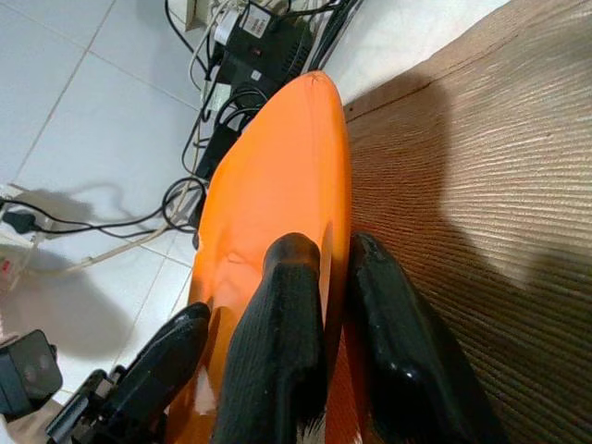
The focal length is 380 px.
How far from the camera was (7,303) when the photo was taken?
0.654 m

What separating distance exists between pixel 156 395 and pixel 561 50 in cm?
23.6

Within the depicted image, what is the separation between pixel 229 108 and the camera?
55.5 centimetres

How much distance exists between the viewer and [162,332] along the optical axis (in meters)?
0.232

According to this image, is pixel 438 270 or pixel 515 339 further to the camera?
pixel 438 270

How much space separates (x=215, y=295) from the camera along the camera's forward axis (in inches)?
9.71

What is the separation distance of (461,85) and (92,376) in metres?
0.251

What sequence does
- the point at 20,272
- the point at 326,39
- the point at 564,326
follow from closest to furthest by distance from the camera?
the point at 564,326 → the point at 326,39 → the point at 20,272

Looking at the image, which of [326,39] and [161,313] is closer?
[326,39]

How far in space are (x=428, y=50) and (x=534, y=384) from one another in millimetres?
144

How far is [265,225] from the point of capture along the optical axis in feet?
0.624

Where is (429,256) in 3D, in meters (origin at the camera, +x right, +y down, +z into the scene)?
(0.038, 0.012, 0.103)

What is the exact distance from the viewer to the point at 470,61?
128mm

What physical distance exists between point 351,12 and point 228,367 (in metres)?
0.404

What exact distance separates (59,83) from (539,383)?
32.77 inches

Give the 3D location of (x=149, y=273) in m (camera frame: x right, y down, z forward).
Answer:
(-0.284, 0.118, 0.715)

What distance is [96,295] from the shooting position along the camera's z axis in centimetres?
69.1

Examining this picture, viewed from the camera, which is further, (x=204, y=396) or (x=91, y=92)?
(x=91, y=92)

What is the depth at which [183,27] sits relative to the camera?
71.4 centimetres

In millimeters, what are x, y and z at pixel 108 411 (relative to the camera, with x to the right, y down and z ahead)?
(-104, 111, 202)

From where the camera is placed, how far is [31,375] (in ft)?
0.700

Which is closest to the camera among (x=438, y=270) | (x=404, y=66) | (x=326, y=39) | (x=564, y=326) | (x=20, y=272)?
(x=564, y=326)

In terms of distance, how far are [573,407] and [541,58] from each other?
84mm
